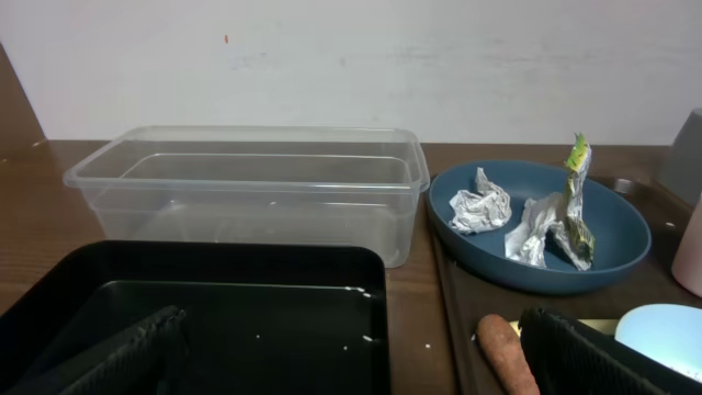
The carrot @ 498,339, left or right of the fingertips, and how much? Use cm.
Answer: 10.2 centimeters right
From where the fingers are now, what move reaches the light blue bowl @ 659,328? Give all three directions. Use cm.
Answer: 20.9 centimeters right, 11.4 centimeters down and 10.7 centimeters forward
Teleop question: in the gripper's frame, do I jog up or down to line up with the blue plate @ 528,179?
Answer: down
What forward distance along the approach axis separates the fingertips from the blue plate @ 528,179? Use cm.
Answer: 33.0 centimeters
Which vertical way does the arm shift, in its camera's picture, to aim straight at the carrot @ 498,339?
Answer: down
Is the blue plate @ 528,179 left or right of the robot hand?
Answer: right
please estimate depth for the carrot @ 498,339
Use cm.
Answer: 24.9 centimeters
